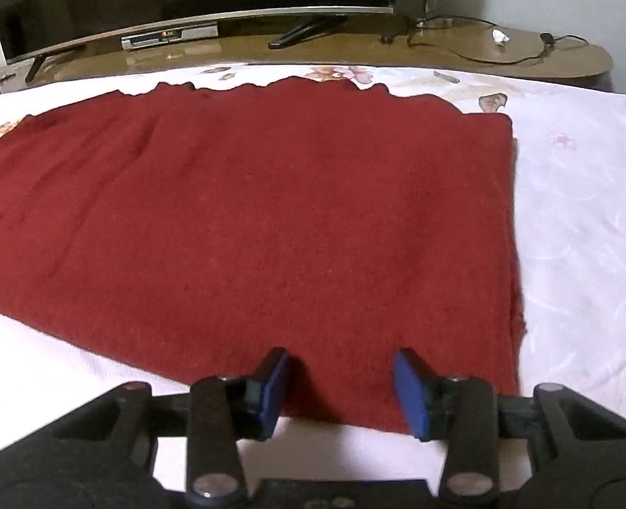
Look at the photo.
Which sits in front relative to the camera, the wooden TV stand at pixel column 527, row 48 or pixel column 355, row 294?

pixel column 355, row 294

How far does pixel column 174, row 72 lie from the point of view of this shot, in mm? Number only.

453

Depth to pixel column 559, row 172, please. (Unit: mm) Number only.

244

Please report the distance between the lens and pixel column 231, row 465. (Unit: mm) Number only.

62

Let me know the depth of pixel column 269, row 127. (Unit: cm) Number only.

28

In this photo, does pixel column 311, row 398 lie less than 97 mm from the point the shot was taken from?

No

